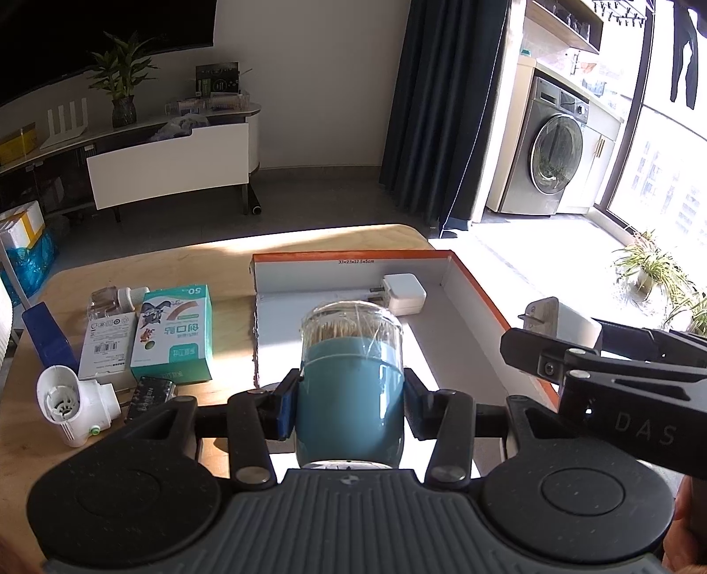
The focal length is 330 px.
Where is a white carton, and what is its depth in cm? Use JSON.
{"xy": [106, 341], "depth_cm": 20.5}
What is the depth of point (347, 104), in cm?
122.9
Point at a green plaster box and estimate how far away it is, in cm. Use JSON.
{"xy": [175, 333], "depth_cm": 21.7}
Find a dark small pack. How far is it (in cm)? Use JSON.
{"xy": [153, 395], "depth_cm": 18.8}
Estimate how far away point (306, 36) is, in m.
0.976
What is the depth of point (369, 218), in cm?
119.0
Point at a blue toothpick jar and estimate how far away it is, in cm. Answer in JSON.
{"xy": [351, 384], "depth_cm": 10.9}
